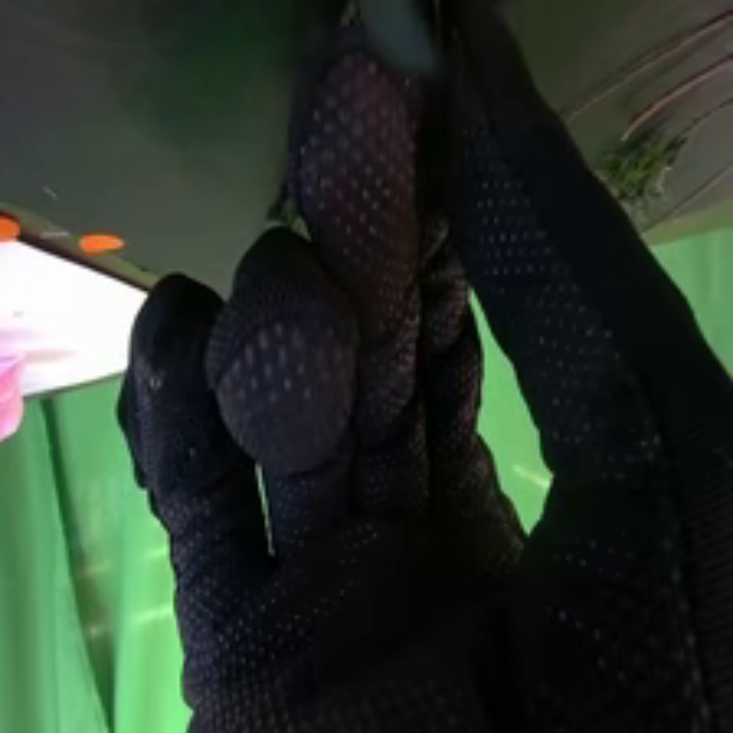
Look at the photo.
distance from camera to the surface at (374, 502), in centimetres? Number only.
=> 8.8
